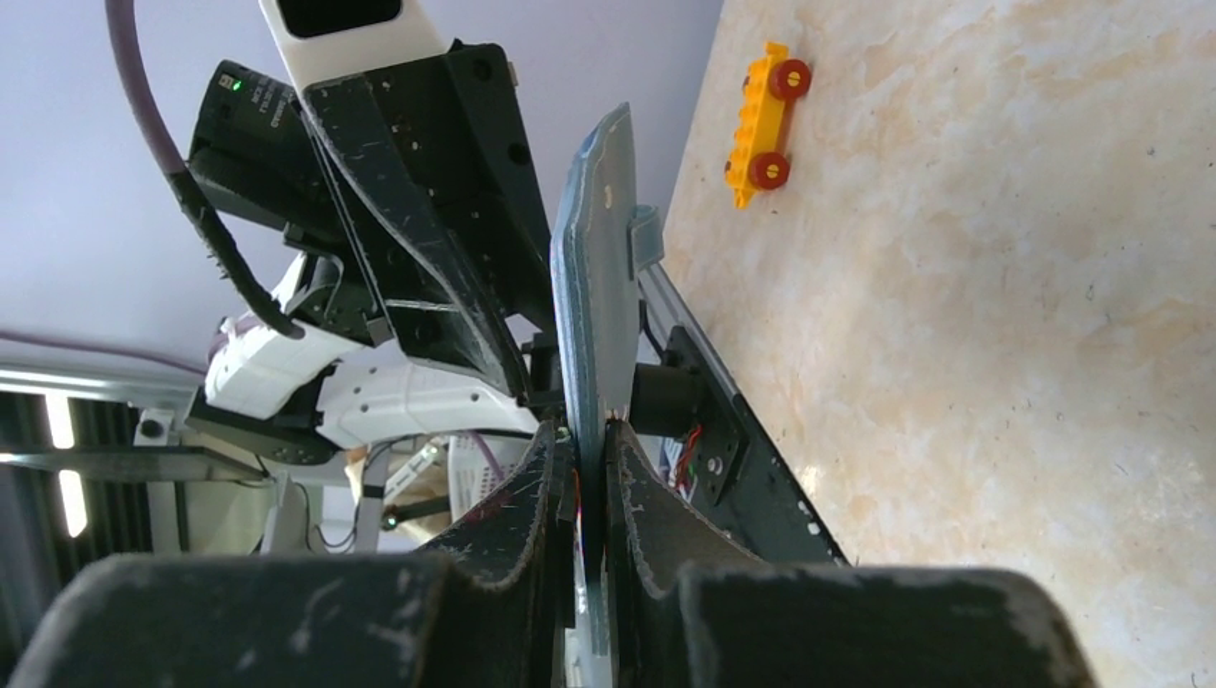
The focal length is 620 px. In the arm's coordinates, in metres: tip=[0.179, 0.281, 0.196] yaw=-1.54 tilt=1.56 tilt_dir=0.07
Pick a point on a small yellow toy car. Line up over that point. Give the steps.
Small yellow toy car: pixel (779, 75)
Spot straight below the gripper: (1166, 516)
Offset right in the image ≈ -0.057 m
Offset up in the image ≈ 0.346 m
Image right, in the arm's axes = (cos(yaw), sin(yaw)) = (cos(-1.54), sin(-1.54)) = (0.031, -1.000)
Image up, in the arm's axes = (-sin(yaw), cos(yaw)) = (1.000, 0.031)
Move = offset right × image right + offset up × image up = -0.057 × (0.031, -1.000) + 0.346 × (1.000, 0.031) = (0.344, 0.068) m
Target = tip + move = (0.179, 0.281) + (0.344, 0.068) = (0.523, 0.349) m
Distance to move = √(0.344² + 0.068²) = 0.351 m
Lined up to begin with (within 0.02 m)? 0.351 ≥ 0.02, so no
